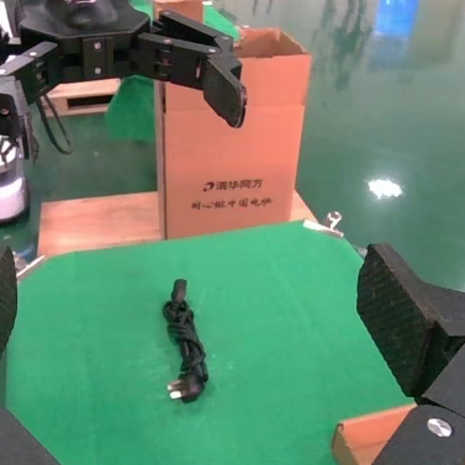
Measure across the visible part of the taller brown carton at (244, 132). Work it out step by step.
Real size ≈ 37.7 cm
Opposite edges: (161, 135), (301, 130)
Apparent size = sqrt((301 - 161)^2 + (135 - 130)^2) = 140 px
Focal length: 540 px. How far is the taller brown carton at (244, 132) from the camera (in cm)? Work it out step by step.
Depth = focal length * real size / apparent size = 540 * 37.7 / 140 = 145.4 cm
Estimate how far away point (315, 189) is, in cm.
215.5
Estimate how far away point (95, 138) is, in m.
2.797
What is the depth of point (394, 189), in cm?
212.3
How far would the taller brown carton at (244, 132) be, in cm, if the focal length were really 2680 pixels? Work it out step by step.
Depth = focal length * real size / apparent size = 2680 * 37.7 / 140 = 721.7 cm
